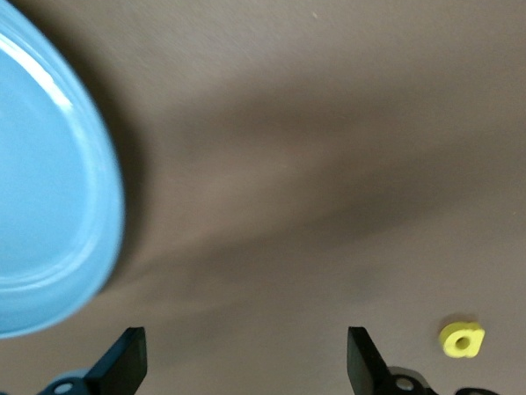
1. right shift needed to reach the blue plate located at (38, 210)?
nope
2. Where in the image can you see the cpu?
I don't see any cpu in this image.
